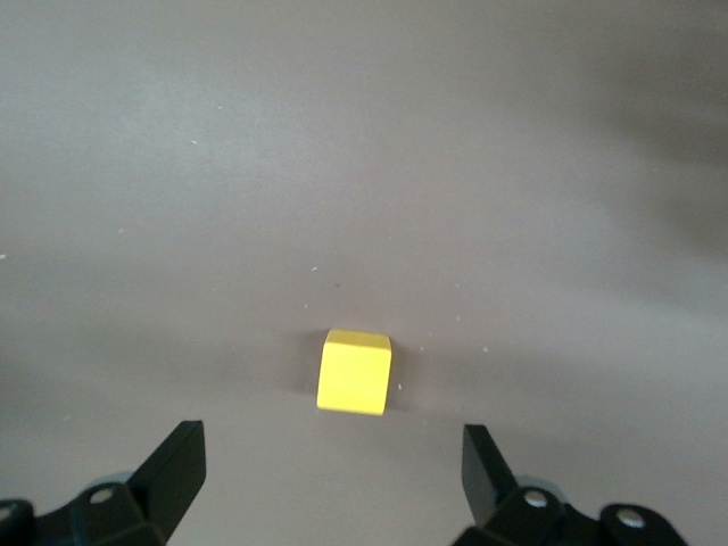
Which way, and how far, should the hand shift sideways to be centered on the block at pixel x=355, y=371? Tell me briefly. Just about 0.4 centimeters to the right.
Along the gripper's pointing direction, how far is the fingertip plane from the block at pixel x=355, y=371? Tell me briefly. Close to 15.2 centimeters.
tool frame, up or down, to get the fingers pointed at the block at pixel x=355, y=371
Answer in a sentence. It's down in the gripper's frame.
